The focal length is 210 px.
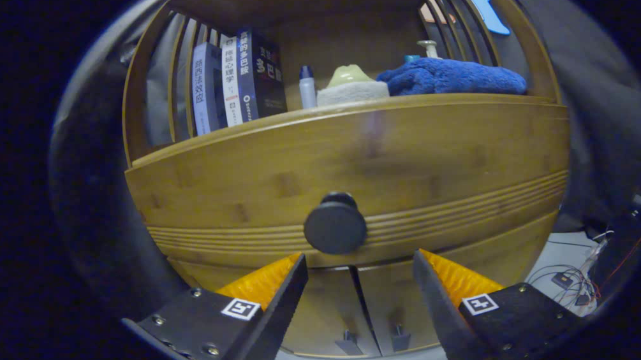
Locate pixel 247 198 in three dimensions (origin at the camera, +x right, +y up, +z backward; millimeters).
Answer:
(-61, -17, -166)

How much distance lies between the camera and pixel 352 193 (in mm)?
152

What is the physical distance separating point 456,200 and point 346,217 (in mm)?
91

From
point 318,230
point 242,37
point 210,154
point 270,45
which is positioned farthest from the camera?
point 270,45

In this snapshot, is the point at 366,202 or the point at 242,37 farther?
the point at 242,37

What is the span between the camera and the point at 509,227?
13.4 centimetres

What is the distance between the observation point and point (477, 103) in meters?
0.116

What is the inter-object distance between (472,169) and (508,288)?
0.110 m

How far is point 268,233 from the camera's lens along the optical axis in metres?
0.172

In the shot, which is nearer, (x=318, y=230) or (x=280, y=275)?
(x=280, y=275)

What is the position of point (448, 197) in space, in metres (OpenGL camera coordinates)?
(0.098, -0.016, -0.139)

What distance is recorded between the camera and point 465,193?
0.446 feet

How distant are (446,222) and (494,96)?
0.137m

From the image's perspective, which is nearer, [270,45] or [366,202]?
[366,202]

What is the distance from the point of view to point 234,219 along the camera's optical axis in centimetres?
17.4

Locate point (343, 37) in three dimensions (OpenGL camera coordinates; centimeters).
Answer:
(3.6, 41.2, -40.6)

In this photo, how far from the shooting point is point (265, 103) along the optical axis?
37.0 centimetres

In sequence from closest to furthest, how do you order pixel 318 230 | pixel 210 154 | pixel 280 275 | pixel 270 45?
1. pixel 280 275
2. pixel 318 230
3. pixel 210 154
4. pixel 270 45

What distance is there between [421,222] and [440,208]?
20mm

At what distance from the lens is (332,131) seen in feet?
0.464

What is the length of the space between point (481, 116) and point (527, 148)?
66 millimetres

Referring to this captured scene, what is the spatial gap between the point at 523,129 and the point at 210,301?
25.9cm

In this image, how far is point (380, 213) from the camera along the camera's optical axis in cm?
15.2
